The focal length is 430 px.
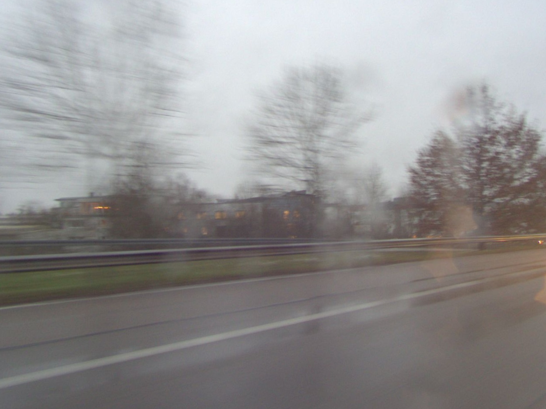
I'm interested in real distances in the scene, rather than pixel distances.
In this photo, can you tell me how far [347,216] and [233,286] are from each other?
43387 mm

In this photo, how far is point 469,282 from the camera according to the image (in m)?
10.2

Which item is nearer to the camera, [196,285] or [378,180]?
[196,285]

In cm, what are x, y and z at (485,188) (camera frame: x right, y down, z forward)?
(1517, -110, 3123)

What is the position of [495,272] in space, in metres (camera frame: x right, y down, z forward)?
(6.22, 1.83, 12.20)

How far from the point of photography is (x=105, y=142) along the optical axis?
13.6 m

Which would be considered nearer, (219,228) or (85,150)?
(85,150)

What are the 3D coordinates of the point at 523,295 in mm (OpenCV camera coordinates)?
(4855, 1704, 8449)

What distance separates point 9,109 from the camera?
33.5 feet

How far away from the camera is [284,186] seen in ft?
58.4

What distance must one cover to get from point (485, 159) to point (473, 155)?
3.56 ft

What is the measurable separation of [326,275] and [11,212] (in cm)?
1945

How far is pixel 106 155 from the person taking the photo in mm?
11578

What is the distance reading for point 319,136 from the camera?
1887cm

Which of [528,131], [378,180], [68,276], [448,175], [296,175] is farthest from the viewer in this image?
[378,180]

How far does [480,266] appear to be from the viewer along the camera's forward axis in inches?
538

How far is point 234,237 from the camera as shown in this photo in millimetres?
30325

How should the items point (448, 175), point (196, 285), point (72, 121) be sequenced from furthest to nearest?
point (448, 175) > point (72, 121) > point (196, 285)

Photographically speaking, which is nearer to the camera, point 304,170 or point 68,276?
point 68,276

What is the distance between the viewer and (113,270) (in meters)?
15.1

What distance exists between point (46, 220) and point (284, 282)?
2104 cm

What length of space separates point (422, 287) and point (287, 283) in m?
2.94

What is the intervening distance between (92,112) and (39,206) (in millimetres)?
18035
